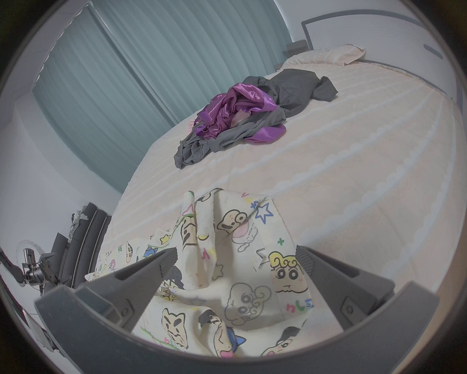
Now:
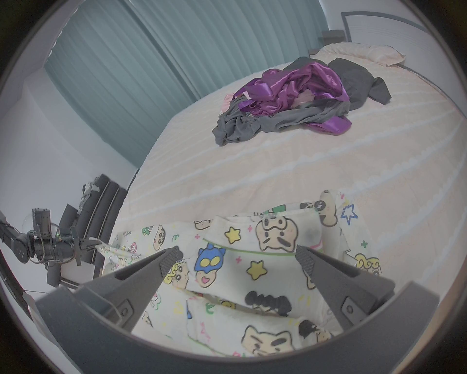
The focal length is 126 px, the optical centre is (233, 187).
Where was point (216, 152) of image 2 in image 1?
[177, 174]
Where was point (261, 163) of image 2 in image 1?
[204, 180]
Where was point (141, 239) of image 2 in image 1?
[117, 256]
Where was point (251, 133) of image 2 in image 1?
[201, 155]
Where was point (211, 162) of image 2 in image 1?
[171, 183]
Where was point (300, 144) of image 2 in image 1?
[237, 158]
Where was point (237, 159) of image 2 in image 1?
[189, 179]
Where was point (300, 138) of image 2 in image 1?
[238, 152]
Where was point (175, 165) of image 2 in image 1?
[147, 189]
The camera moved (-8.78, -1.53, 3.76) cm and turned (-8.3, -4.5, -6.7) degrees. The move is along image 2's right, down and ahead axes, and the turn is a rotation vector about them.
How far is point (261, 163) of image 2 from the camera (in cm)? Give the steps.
In image 1: (204, 180)
Lens distortion: small
Corrected for the turn = (204, 180) rotated by (8.3, 4.5, 6.7) degrees = (216, 159)
Parallax in x = 216 - 261 = -45 px
Pixels from centre = 216 - 233 = -17 px
Depth = (focal length × move right - pixels from centre × move ahead) / parallax = (126 × (-8.78) - (-17) × 3.76) / (-45) = (-1106.28 - (-63.92)) / (-45) = -1042.36 / (-45) = 23.2 cm
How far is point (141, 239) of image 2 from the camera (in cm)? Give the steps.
In image 1: (117, 256)
Lens distortion: too large to triangulate
Depth by eye ≈ 25.2 cm
